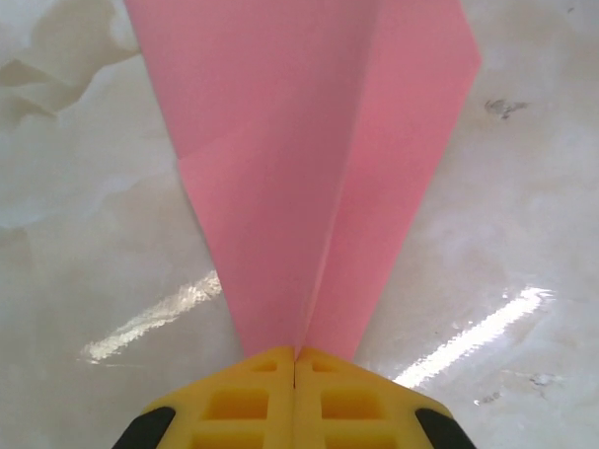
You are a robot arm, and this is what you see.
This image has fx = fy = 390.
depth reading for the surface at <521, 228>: 116 mm
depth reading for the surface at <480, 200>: 116 mm
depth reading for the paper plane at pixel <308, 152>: 114 mm
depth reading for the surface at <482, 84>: 117 mm
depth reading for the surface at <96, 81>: 111 mm
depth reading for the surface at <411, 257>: 114 mm
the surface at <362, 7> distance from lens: 115 mm
